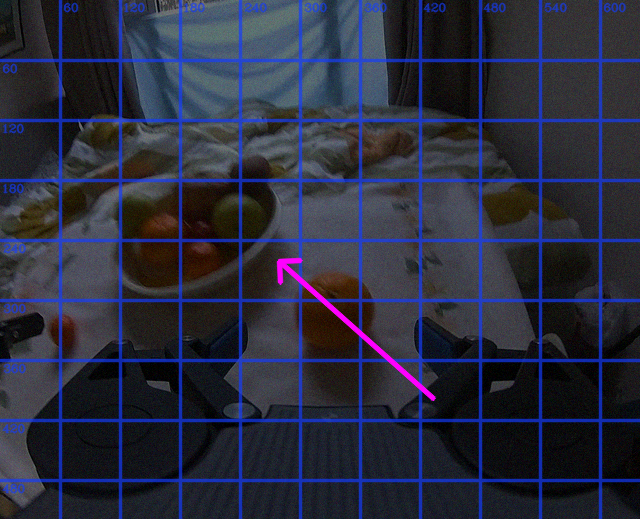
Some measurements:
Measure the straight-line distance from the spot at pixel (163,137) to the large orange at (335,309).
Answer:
939 millimetres
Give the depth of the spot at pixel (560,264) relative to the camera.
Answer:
390 millimetres
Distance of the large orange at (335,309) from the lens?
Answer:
199 millimetres
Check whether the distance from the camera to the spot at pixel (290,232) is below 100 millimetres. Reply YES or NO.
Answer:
NO
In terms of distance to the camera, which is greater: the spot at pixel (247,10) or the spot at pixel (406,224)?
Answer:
the spot at pixel (247,10)
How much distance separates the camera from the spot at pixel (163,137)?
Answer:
854 millimetres
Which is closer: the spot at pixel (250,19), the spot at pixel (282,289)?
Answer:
the spot at pixel (282,289)
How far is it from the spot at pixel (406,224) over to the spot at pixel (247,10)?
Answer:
1392 millimetres
